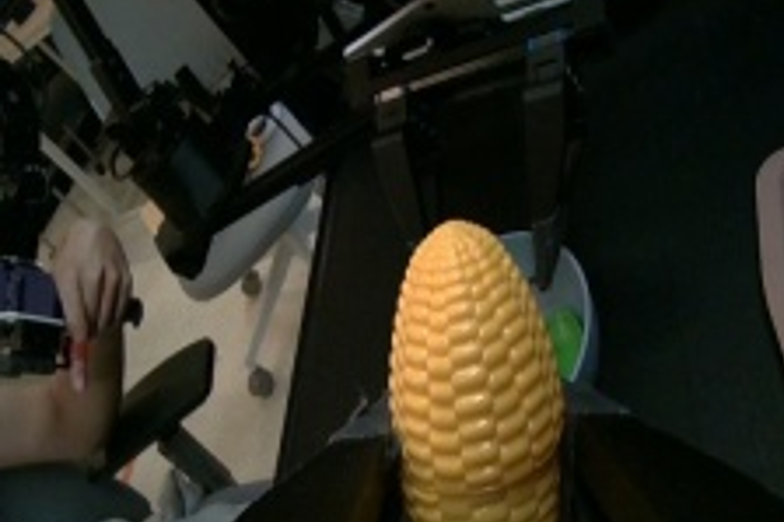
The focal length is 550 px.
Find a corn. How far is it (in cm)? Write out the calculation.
Location: (477, 422)
Opposite edges: (404, 444), (561, 444)
Apparent size = 561 - 404 = 157 px
Actual size ≈ 3.3 cm
Distance = focal length * actual size / apparent size = 550 * 3.3 / 157 = 11.6 cm
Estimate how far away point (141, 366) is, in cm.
231.5
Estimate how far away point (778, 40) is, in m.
0.412
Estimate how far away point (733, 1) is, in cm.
45.8
